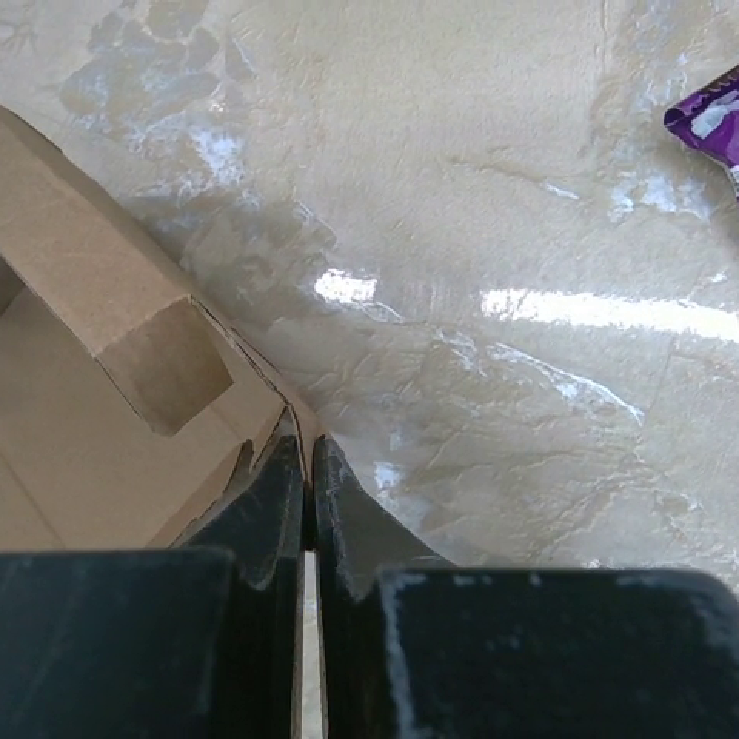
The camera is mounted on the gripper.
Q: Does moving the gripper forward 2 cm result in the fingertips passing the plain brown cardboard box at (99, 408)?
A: no
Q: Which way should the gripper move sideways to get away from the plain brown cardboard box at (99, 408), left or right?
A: right
